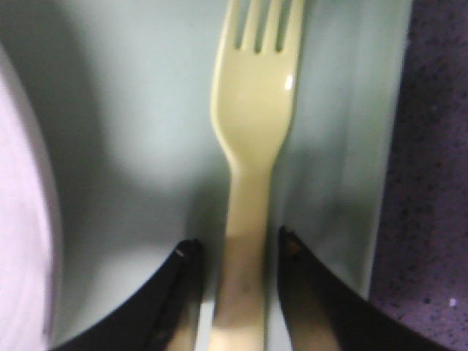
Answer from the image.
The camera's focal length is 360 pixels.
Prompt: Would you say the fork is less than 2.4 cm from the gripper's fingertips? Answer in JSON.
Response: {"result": false}

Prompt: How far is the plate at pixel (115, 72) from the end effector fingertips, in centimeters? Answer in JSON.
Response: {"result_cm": 7.1}

